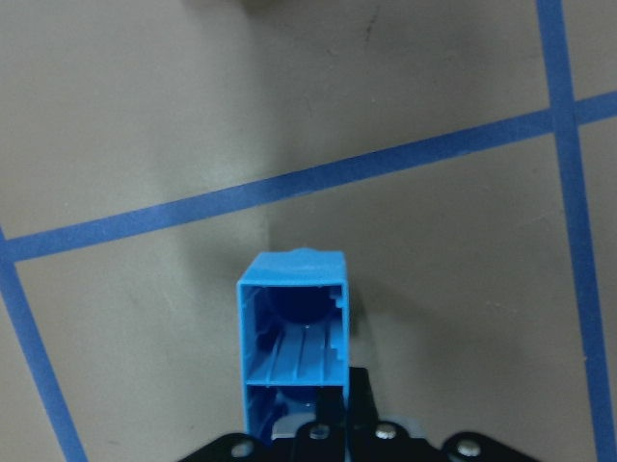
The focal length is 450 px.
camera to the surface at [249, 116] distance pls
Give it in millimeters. 195
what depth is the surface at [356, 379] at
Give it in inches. 5.8
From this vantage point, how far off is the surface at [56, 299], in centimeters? 20.5
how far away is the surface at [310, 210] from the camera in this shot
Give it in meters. 0.199
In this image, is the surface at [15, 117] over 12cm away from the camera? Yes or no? yes
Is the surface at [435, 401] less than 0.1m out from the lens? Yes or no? no
